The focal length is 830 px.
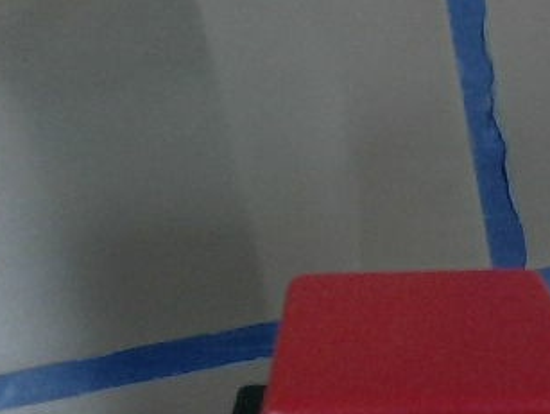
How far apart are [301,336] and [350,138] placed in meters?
0.083

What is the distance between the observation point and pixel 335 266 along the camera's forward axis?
0.733 feet

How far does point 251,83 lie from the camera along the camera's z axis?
21.5 cm

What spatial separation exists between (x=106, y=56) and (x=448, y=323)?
0.119 meters

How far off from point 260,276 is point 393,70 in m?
0.065

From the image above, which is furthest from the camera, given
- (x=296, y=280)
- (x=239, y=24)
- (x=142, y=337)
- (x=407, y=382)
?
(x=142, y=337)

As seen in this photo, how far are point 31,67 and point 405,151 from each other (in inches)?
3.91

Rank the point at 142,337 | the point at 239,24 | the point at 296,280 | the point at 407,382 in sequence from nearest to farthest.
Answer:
the point at 407,382 → the point at 296,280 → the point at 239,24 → the point at 142,337

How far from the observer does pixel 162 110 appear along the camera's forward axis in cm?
21.8

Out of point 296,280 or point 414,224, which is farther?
point 414,224

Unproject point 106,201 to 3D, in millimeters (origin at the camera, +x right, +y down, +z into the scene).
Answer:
(-44, -2, 225)

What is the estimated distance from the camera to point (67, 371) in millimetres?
236

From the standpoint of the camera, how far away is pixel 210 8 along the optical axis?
0.211 m

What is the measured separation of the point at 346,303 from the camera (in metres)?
0.154

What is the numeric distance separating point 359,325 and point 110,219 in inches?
3.96

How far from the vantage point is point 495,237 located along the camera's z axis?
218mm

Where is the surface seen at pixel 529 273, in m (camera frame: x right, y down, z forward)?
(0.049, 0.013, 0.160)

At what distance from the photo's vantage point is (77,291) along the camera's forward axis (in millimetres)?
231

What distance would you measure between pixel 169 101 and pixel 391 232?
0.068 meters

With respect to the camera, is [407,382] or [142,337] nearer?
[407,382]

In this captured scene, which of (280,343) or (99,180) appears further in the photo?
(99,180)

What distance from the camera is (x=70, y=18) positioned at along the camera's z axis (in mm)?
215

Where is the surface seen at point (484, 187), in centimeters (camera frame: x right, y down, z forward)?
(5.5, -0.5, 21.5)
